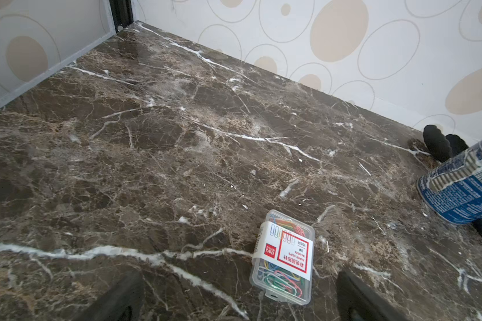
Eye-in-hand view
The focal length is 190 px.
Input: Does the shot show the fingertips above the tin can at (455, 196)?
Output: no
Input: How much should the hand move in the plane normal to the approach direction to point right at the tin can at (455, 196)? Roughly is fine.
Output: right by 312 millimetres, down by 66 millimetres
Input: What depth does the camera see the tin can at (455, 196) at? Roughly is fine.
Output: 278 millimetres
